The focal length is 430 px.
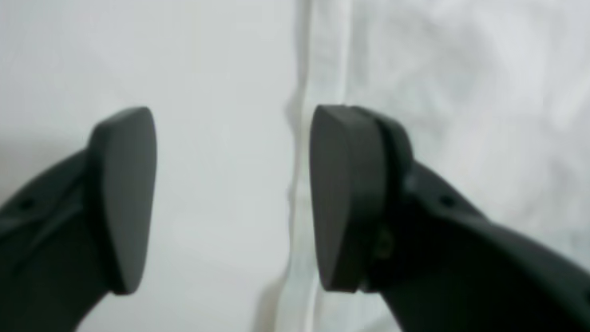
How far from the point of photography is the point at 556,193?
0.22m

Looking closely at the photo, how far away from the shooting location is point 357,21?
240 millimetres

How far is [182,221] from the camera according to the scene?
10.24 inches

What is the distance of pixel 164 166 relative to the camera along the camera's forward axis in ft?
0.87

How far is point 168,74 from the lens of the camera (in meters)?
0.27

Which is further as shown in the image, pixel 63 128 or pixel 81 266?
pixel 63 128

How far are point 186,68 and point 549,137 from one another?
0.20 metres

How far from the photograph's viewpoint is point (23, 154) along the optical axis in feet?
0.99

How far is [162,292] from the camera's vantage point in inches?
10.23

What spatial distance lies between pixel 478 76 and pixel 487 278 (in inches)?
6.97

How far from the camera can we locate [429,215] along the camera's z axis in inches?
3.24

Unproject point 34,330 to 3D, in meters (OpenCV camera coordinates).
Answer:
(-0.046, 0.029, 0.072)

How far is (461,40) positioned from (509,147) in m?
0.06

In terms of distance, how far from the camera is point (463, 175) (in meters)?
0.22

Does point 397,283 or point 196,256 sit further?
point 196,256

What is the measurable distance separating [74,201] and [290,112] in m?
0.18

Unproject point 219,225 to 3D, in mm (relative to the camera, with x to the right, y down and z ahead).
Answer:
(-45, 35, 255)

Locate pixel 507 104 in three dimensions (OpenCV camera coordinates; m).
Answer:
(0.102, -0.030, 0.223)

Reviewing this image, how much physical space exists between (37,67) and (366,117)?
299 millimetres

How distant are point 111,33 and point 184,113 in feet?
0.28
